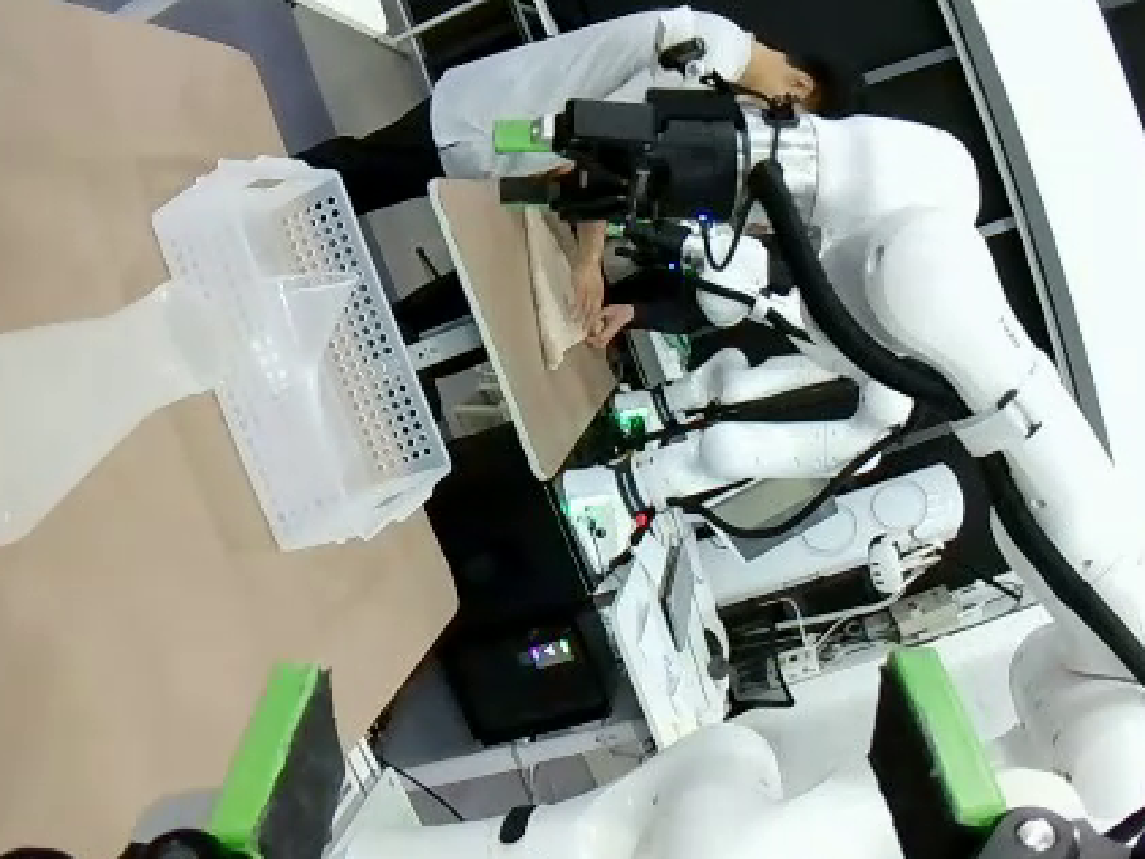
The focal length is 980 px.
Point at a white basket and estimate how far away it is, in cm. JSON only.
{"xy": [327, 417], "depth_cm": 82.6}
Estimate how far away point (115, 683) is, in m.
0.474
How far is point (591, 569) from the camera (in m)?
1.931
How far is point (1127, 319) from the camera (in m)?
3.979
